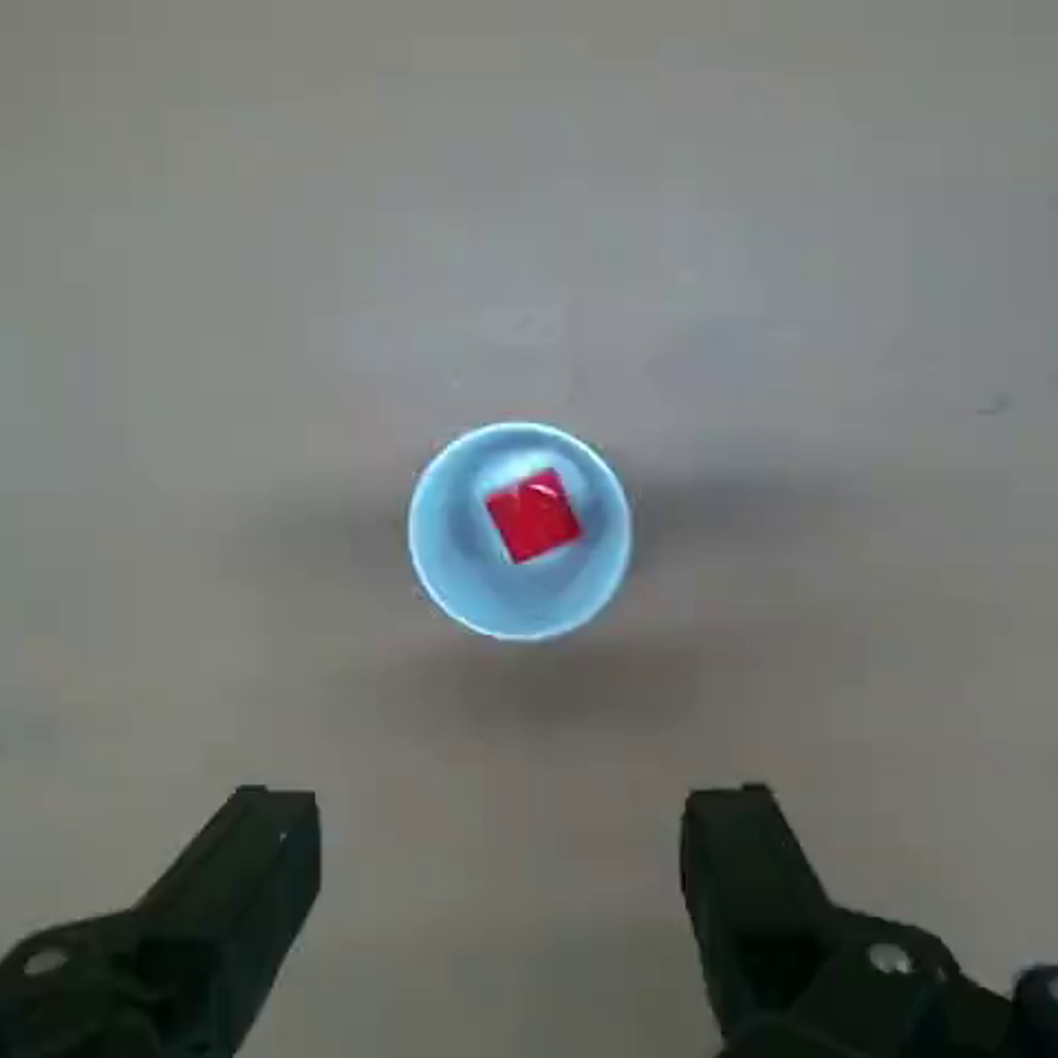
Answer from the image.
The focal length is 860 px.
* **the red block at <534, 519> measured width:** 1.2 inches.
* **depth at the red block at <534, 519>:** 13.3 inches.
